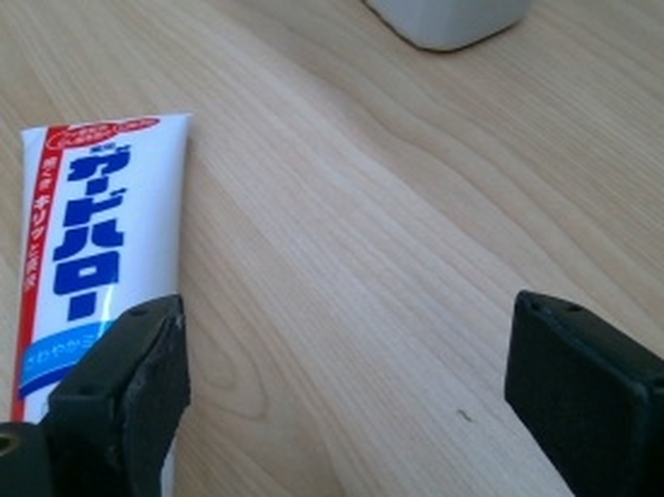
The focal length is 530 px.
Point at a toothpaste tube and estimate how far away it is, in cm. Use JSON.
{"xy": [102, 184], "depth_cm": 16.7}
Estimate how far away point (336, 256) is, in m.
0.185
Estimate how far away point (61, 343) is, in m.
0.131
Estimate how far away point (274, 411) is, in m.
0.161
